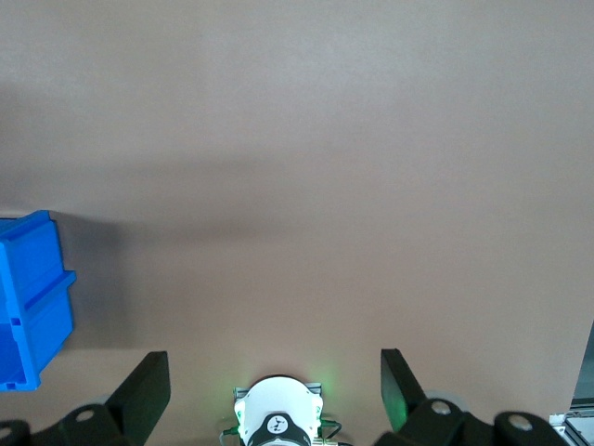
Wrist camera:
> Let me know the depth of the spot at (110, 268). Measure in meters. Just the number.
0.661
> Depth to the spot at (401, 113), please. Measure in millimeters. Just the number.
600
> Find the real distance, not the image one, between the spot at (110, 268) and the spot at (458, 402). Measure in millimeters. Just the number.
788
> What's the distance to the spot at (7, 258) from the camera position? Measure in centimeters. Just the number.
48.5
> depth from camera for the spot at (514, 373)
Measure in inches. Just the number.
31.0
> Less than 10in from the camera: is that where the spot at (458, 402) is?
No
